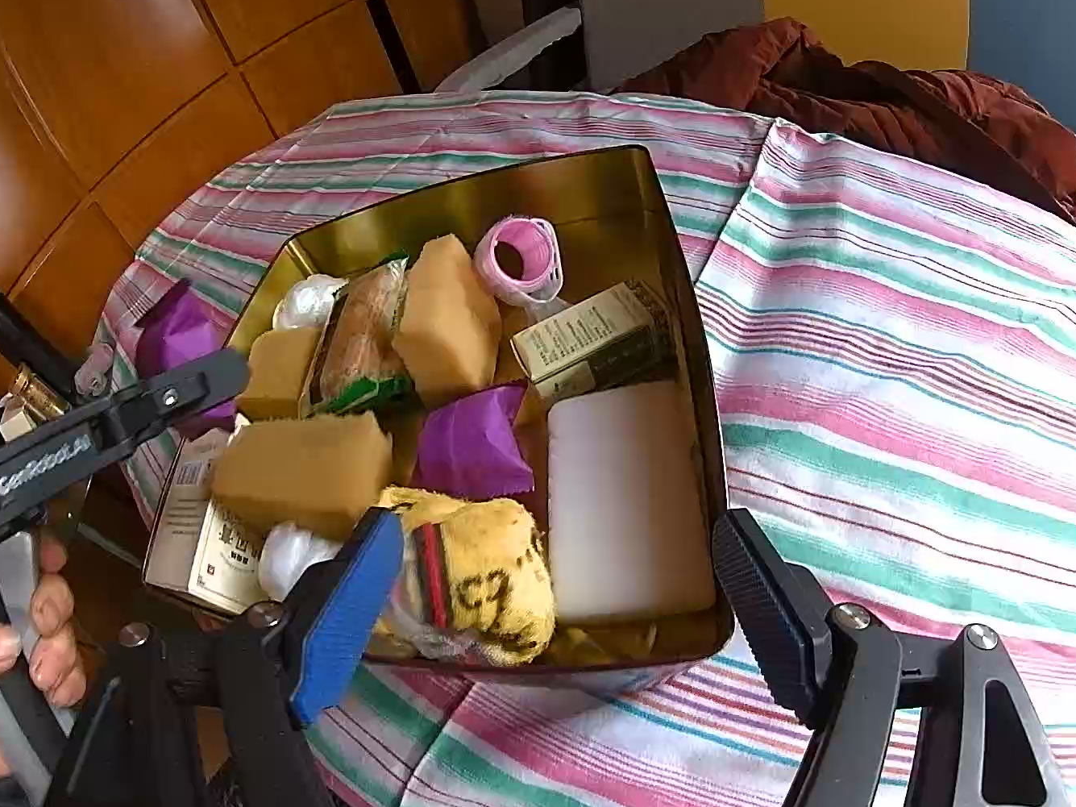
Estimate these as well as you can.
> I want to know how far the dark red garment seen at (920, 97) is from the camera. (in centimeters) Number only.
34.0
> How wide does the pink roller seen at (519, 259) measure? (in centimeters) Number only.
3.9
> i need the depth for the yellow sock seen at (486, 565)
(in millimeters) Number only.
146
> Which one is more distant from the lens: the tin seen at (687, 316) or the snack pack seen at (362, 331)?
snack pack
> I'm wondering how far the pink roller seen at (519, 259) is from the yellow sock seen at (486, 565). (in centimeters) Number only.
15.0
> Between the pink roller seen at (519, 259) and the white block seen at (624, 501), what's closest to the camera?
white block
